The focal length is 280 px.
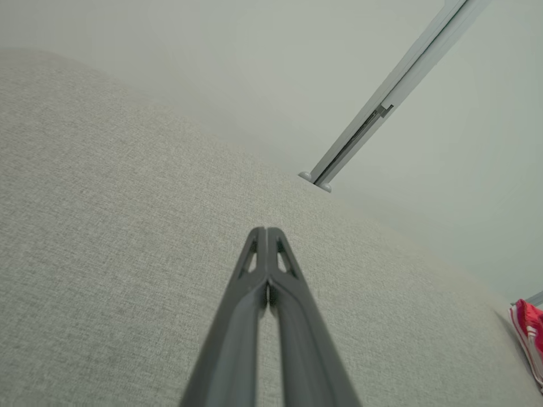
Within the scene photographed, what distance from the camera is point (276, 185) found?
1.286ft

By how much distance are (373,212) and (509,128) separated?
41.2cm

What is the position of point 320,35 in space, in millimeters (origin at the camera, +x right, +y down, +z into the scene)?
(112, -373, 621)

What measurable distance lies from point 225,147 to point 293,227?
0.529ft

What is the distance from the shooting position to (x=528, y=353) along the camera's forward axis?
422 mm

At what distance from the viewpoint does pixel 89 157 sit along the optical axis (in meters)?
0.246

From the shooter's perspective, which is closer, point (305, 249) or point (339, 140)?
point (305, 249)

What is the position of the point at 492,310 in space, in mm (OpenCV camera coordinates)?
(419, 202, 495)

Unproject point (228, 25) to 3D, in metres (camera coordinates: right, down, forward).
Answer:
(-0.094, -0.395, 0.622)

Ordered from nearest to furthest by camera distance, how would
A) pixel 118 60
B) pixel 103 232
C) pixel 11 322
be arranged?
1. pixel 11 322
2. pixel 103 232
3. pixel 118 60

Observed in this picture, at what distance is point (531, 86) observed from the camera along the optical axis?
633 mm

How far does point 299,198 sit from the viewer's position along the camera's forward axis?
39.7cm

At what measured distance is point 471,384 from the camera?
0.298 metres

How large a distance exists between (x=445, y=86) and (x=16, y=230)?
0.815 metres

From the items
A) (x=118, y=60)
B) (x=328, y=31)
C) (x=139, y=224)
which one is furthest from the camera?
(x=118, y=60)

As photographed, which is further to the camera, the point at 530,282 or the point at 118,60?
the point at 530,282

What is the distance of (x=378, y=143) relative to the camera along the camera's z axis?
0.752 meters

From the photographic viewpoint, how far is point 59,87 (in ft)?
1.011

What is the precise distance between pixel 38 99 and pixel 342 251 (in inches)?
14.61

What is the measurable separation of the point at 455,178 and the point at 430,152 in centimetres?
12.2

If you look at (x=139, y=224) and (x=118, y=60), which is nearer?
(x=139, y=224)

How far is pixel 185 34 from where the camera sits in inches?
25.05

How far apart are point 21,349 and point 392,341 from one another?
0.301m
